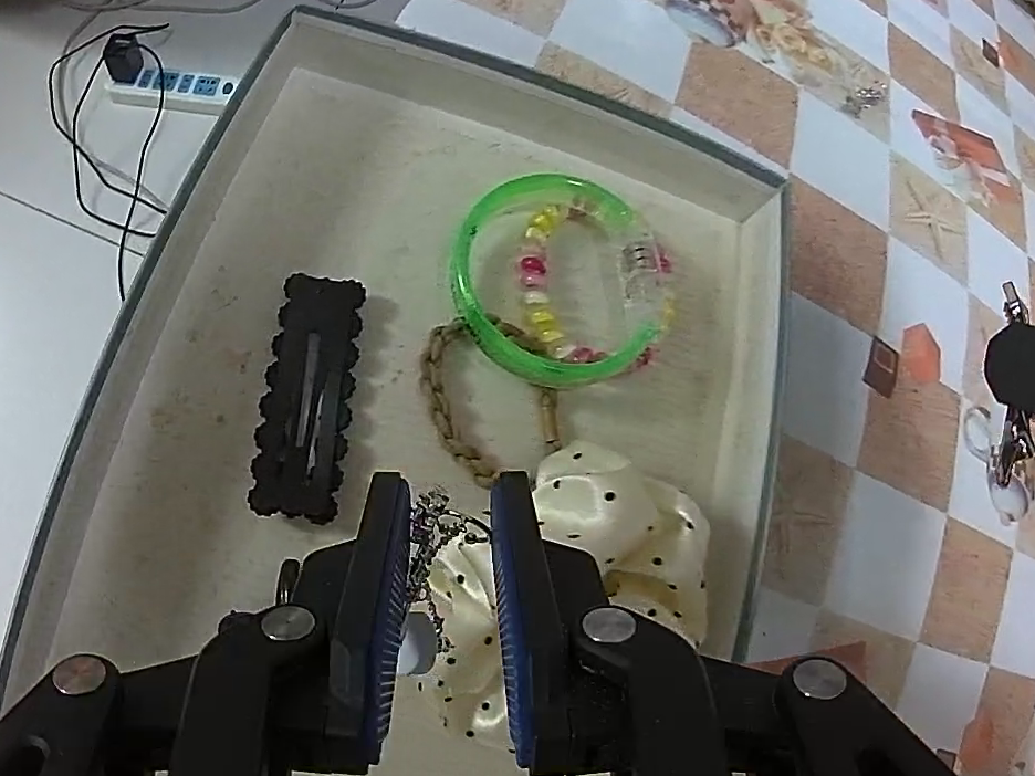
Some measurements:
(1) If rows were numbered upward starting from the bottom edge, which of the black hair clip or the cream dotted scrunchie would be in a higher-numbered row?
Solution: The black hair clip
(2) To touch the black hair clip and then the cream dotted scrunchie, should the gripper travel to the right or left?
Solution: Right
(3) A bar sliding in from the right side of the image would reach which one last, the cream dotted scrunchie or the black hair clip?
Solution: The black hair clip
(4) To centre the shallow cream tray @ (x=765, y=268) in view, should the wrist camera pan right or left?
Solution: Right
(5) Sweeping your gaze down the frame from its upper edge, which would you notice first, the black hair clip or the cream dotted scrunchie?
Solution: The black hair clip
